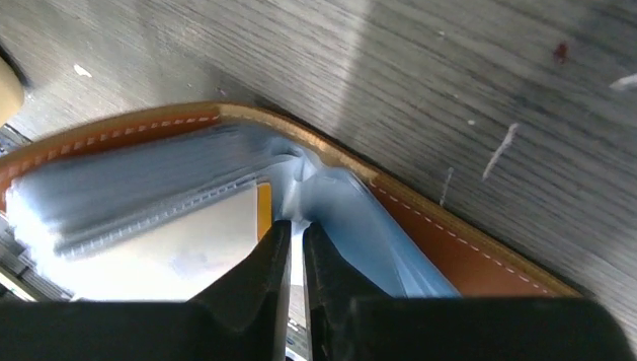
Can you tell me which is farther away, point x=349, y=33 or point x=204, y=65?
point x=204, y=65
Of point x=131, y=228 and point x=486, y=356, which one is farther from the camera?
point x=131, y=228
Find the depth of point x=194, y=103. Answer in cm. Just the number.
11.4
